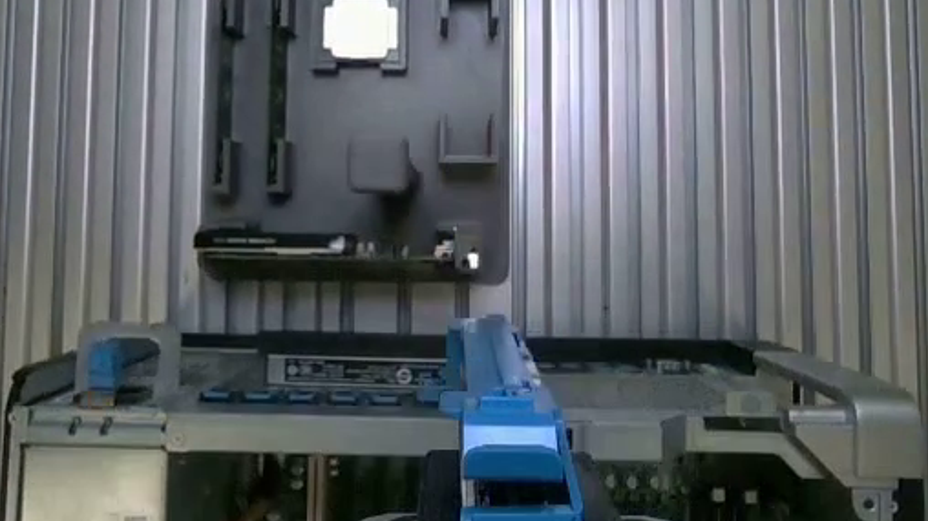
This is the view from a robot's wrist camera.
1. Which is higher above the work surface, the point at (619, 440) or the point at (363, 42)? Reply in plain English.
It's the point at (619, 440).
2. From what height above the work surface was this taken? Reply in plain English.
It's 49.2 centimeters up.
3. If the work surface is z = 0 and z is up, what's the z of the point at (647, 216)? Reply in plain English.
It's 0.0 centimeters up.
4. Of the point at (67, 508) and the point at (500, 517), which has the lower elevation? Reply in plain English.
The point at (67, 508) is lower.
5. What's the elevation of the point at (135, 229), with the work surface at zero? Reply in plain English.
Its height is 0.0 centimeters.
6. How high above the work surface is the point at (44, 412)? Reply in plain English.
Its height is 16.2 centimeters.
